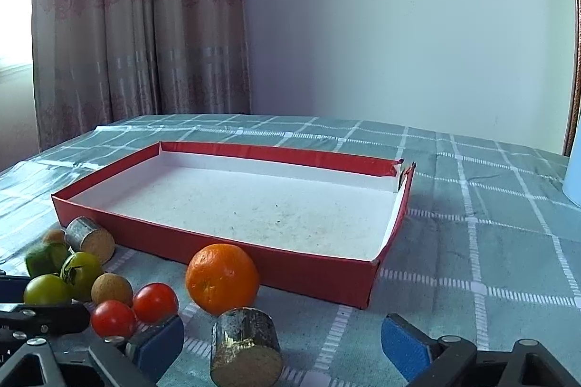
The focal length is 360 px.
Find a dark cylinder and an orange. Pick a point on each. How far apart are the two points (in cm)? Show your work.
Dark cylinder: pixel (245, 357), depth ≈ 15.2 cm
Orange: pixel (221, 276), depth ≈ 20.0 cm
Offset in the image plane ≈ 3.6 cm
Depth offset = 20.0 − 15.2 = 4.8 cm
Total distance = √(offset in the image plane² + depth offset²) = √(3.6² + 4.8²) = 6.0 cm
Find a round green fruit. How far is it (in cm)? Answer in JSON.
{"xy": [81, 269], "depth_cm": 21.5}
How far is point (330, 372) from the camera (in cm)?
17.5
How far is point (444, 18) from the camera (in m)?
0.88
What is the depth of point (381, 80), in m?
1.10
